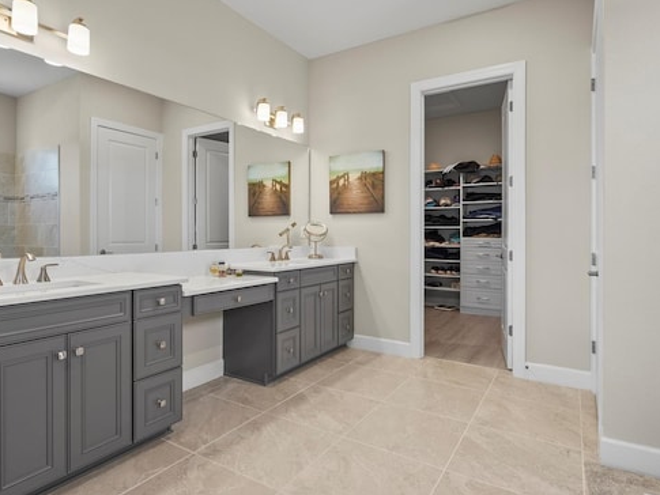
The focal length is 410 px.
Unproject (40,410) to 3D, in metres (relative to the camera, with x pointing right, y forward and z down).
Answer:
(-1.15, 1.60, 0.64)

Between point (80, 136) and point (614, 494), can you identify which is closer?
point (614, 494)

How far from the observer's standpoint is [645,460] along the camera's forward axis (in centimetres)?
193

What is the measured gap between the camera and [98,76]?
2314 mm

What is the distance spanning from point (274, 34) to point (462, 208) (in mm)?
3626

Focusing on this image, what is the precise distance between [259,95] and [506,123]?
2144 millimetres

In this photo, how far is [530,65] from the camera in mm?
3179

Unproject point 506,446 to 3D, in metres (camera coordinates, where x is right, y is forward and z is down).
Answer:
(0.92, 2.17, 1.04)

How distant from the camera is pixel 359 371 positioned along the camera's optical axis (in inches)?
131

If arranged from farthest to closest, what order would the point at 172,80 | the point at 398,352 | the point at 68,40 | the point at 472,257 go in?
the point at 472,257, the point at 398,352, the point at 172,80, the point at 68,40

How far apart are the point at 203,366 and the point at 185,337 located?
0.30 metres

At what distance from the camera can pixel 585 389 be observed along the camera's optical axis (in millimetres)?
2993

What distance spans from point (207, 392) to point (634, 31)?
10.4 feet

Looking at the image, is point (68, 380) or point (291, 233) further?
point (291, 233)

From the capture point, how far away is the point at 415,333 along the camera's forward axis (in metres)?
3.68

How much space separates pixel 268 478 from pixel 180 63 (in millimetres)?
2653

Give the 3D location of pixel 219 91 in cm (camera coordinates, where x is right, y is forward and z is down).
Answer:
(-87, 318, -122)

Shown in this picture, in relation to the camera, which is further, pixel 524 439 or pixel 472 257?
pixel 472 257

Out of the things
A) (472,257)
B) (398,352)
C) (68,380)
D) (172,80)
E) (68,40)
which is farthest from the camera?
(472,257)

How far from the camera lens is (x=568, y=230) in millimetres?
3061

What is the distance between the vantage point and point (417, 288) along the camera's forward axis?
368cm

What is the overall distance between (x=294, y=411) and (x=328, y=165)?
7.90 ft

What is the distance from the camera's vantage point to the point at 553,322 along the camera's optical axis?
3.12m
